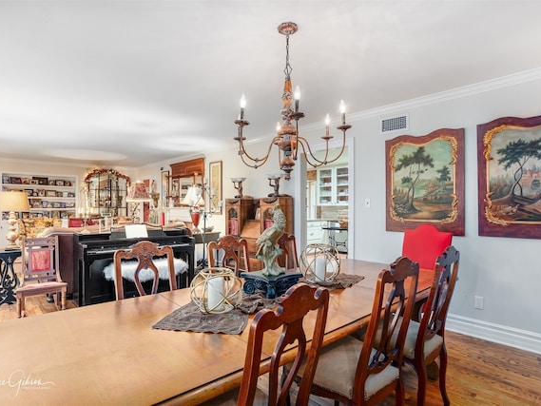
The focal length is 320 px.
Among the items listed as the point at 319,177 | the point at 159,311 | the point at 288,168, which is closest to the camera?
the point at 159,311

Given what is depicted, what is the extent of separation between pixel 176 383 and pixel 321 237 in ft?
23.6

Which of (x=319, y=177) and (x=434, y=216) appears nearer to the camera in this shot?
(x=434, y=216)

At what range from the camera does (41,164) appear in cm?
809

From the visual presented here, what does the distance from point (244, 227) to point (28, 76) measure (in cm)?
342

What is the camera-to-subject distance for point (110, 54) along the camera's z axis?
2404 mm

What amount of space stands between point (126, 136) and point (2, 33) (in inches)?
124

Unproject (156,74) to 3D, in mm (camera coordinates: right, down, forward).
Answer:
(-1008, -1132, 2788)

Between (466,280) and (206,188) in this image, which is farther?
(206,188)

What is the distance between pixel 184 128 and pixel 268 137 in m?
1.32

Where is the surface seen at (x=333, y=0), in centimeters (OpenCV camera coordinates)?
(35, -114, 179)

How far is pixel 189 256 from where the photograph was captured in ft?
13.5

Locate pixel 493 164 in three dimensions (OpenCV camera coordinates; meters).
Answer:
(2.09, -0.36, 3.03)

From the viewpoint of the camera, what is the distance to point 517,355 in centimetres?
275

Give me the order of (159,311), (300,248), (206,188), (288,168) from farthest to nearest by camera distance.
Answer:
1. (206,188)
2. (300,248)
3. (288,168)
4. (159,311)

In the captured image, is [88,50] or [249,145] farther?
[249,145]

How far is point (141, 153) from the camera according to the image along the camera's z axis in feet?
22.3

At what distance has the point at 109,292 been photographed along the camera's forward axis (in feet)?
12.5

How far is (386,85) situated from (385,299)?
2.16m

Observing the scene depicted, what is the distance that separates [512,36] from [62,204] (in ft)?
32.4

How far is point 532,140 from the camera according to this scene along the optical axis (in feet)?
9.28

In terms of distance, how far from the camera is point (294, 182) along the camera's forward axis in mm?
4873

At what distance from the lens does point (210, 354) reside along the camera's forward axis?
1.09 meters
